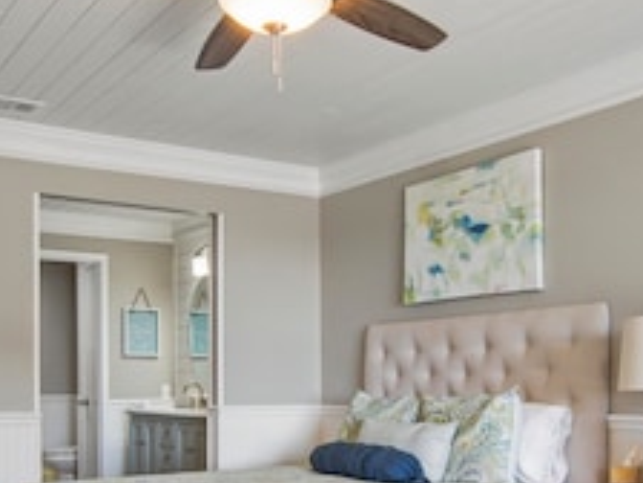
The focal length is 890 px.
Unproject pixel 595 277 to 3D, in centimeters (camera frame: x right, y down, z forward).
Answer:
(116, 16, 381)

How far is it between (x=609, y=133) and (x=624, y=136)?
0.07m

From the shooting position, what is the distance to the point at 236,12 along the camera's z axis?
2.53 meters

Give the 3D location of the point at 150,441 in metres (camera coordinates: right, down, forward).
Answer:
(-1.26, 1.47, 6.35)

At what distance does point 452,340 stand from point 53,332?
4.71 m

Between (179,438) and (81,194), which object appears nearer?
(81,194)

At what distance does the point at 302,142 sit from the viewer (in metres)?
4.95

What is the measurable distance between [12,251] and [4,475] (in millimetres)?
1157

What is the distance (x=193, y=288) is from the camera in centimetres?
735

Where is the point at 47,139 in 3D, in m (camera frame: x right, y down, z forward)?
(-1.44, -0.52, 4.68)

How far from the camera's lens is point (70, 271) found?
26.3 feet

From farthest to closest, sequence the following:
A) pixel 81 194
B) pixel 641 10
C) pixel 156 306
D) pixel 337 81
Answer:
1. pixel 156 306
2. pixel 81 194
3. pixel 337 81
4. pixel 641 10

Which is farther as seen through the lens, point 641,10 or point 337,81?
point 337,81

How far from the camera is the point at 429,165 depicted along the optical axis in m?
4.75

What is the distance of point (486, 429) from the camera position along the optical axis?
12.1 ft

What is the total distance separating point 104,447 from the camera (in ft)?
23.1

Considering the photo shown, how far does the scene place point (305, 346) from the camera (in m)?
5.43

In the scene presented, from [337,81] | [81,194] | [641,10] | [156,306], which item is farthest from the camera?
[156,306]

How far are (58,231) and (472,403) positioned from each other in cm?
440

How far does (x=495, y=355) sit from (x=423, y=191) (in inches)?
39.0

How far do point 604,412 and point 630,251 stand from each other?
0.67m

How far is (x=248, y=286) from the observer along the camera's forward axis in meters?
5.27

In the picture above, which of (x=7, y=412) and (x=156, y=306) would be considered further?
(x=156, y=306)
